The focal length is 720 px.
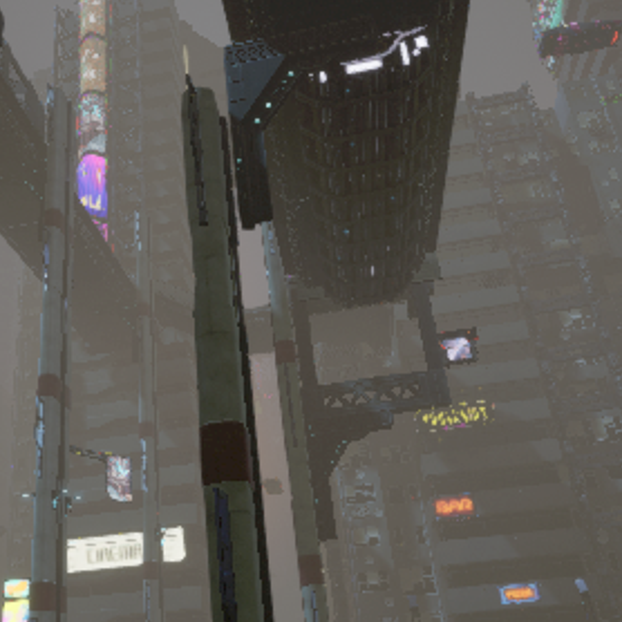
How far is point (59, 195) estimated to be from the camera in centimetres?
3540

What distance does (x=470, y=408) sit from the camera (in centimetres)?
5150

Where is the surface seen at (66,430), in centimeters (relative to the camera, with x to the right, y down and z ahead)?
(-1119, 545, 3105)

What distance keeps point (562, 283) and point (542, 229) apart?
462 centimetres

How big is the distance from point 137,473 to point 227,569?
1756 inches

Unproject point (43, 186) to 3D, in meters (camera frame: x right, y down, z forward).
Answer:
(-14.10, -6.46, 36.59)

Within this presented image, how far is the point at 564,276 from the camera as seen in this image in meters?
60.9

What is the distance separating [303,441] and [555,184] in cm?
4130

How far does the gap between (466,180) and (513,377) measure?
17481 millimetres

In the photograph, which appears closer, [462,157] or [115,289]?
[115,289]

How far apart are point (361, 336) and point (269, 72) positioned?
38640mm

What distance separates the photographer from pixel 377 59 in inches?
714

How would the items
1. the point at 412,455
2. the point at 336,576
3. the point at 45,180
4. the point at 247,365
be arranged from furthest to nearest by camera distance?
1. the point at 412,455
2. the point at 336,576
3. the point at 45,180
4. the point at 247,365

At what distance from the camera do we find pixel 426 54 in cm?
1838

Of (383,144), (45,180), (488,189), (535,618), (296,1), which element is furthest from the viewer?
(488,189)

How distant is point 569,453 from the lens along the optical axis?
50607 mm

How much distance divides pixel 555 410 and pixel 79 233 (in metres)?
35.1

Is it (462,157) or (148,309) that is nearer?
(148,309)

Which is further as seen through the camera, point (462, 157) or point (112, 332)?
point (462, 157)

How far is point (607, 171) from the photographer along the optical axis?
63393 mm

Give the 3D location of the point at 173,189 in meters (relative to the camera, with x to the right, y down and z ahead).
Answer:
(-12.87, -11.03, 65.48)

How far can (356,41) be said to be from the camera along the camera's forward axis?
17.3m

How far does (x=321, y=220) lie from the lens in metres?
23.3
